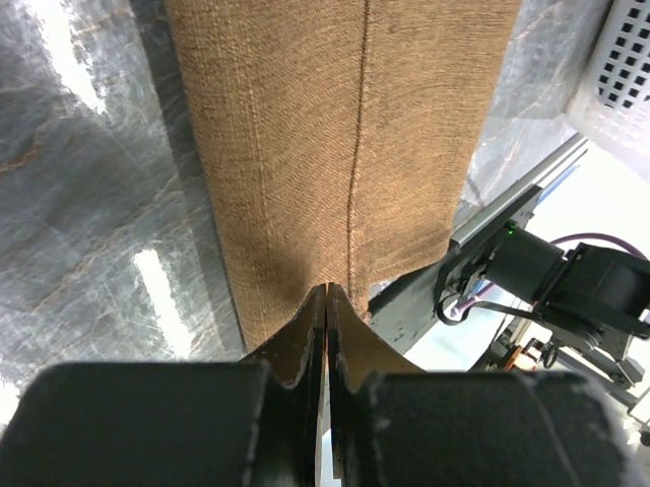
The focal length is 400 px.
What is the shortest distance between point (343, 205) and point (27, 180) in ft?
0.363

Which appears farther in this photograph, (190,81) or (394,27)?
(394,27)

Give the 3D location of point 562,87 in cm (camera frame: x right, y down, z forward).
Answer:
(19.8, -13.5, 33.8)

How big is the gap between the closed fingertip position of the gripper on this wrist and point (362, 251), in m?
0.057

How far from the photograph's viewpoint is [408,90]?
160mm

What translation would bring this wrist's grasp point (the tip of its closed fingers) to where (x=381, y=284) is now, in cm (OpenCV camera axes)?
(3.6, 0.8, 12.3)

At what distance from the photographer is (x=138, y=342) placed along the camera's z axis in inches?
5.33

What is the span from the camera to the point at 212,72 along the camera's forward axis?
9.3 cm

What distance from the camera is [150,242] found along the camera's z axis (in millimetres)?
119

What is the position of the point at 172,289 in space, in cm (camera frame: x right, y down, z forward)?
(-5.4, 1.5, 13.4)

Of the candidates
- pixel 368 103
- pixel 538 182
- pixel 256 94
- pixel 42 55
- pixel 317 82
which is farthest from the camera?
pixel 538 182

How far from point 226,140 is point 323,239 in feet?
0.235

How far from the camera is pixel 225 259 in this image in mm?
141

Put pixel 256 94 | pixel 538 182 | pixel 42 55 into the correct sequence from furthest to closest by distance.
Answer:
pixel 538 182, pixel 256 94, pixel 42 55

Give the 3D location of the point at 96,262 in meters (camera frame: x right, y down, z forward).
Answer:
(-0.065, 0.005, 0.109)

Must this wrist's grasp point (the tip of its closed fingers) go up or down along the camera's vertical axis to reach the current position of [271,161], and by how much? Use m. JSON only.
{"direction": "up", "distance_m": 0.043}

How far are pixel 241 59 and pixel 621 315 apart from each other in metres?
0.346

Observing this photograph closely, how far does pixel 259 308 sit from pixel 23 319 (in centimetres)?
7.4

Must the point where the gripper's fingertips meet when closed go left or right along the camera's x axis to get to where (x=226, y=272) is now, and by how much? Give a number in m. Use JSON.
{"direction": "left", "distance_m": 0.037}

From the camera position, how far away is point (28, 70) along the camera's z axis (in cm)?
7.8

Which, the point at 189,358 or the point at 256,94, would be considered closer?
the point at 256,94

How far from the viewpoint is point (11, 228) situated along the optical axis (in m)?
0.090

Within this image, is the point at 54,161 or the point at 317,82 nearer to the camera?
the point at 54,161

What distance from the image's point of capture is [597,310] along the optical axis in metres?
0.320

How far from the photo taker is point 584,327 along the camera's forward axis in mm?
332

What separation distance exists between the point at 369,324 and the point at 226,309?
14.7 cm

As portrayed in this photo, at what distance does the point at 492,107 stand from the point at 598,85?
169 mm
